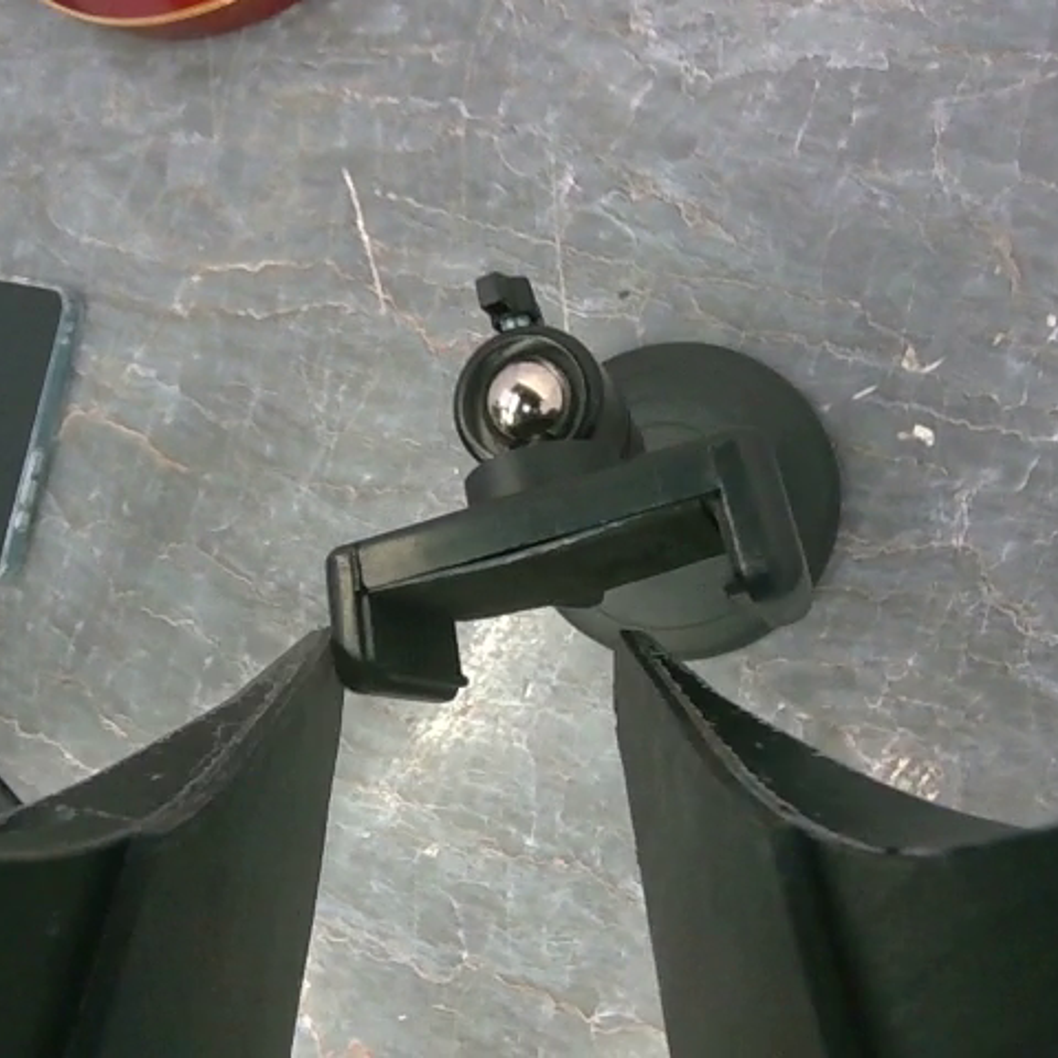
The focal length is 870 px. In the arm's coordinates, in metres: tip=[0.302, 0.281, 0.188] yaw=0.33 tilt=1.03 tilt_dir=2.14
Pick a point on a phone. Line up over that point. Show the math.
Phone: at (12, 362)
Spot straight below the gripper: (657, 642)
Error right in the picture ~ -0.310 m
Error up in the picture ~ 0.136 m
Picture right, in the arm's axes = (cos(yaw), sin(yaw)) = (cos(0.33), sin(0.33)) = (0.946, 0.324)
Picture up, in the arm's axes = (-sin(yaw), cos(yaw)) = (-0.324, 0.946)
Move = error right * picture right + error up * picture up = -0.310 * (0.946, 0.324) + 0.136 * (-0.324, 0.946) = (-0.337, 0.028) m
Goal = tip + move = (0.302, 0.281) + (-0.337, 0.028) = (-0.035, 0.309) m
Length of the move = sqrt((-0.337)**2 + 0.028**2) = 0.338 m
Lined up before the move (within 0.02 m)? 0.338 >= 0.02, so no
